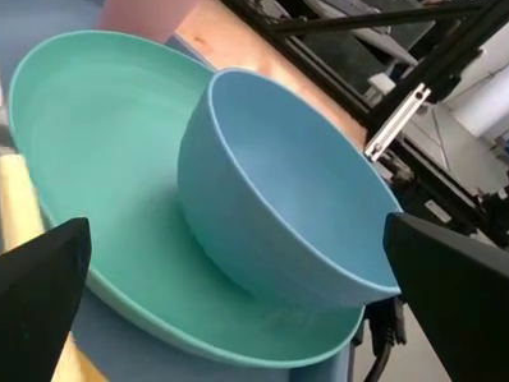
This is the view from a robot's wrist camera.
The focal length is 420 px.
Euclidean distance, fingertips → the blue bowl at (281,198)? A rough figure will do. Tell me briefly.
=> roughly 0.19 m
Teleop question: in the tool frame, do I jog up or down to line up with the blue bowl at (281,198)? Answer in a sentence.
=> You'd move down.
